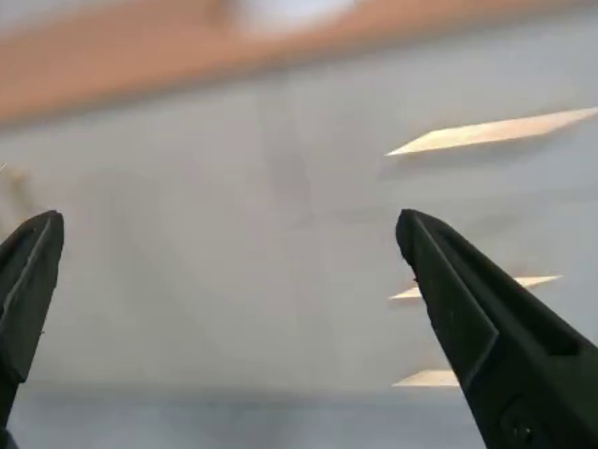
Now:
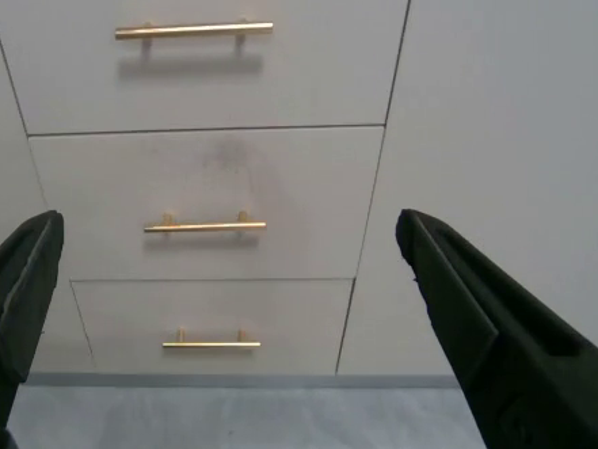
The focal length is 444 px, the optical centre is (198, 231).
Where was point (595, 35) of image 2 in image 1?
out of view
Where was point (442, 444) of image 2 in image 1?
out of view
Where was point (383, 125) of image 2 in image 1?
out of view
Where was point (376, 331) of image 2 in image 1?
out of view
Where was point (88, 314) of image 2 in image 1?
[328, 369]
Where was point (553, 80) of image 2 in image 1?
out of view
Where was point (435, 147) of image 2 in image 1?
out of view
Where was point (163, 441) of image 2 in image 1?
out of view
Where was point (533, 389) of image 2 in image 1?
on the gripper
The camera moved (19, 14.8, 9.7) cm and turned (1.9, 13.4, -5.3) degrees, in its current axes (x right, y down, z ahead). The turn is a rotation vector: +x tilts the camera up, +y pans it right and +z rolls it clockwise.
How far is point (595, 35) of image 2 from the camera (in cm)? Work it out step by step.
Same point in image 1: out of view, so can't triangulate
Depth ≈ 41.3 cm
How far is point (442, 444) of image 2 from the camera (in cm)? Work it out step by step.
Same point in image 1: out of view, so can't triangulate
Depth ≈ 66.8 cm
